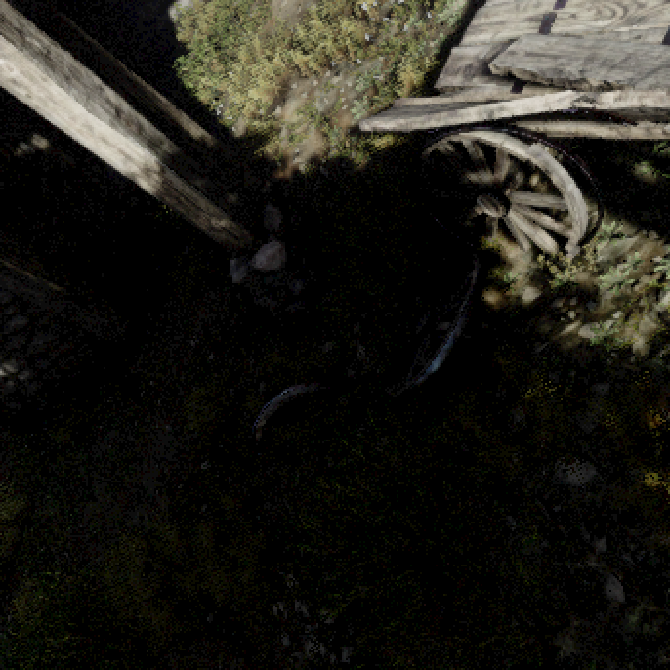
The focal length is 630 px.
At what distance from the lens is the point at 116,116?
13.0ft

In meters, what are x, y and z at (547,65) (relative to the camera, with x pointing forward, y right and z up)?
(3.73, 1.20, 1.53)

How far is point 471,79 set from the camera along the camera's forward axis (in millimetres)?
4346

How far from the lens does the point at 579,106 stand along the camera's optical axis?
309 centimetres

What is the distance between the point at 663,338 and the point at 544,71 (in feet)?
5.53

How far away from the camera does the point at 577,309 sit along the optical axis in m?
4.13

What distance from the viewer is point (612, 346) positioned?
3910 millimetres

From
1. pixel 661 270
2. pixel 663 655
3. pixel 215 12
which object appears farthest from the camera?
pixel 215 12

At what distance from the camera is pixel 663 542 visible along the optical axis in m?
3.38

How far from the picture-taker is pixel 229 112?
7256 mm

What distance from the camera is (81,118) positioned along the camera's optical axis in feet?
12.6

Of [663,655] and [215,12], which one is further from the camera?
[215,12]

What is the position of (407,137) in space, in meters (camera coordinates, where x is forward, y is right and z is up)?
(5.30, 0.58, 1.62)

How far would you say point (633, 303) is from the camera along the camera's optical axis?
3919mm

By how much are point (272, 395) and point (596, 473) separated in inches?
107

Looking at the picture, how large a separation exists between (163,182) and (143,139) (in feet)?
1.09

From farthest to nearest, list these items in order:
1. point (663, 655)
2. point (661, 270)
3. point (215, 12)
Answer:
point (215, 12) > point (661, 270) > point (663, 655)

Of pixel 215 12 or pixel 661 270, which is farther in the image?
pixel 215 12

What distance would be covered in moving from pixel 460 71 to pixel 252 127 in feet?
10.5

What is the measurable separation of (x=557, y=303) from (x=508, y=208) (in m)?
0.70

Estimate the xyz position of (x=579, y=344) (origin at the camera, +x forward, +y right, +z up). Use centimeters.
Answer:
(404, 152, -7)

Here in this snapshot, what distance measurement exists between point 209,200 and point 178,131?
1.25 metres
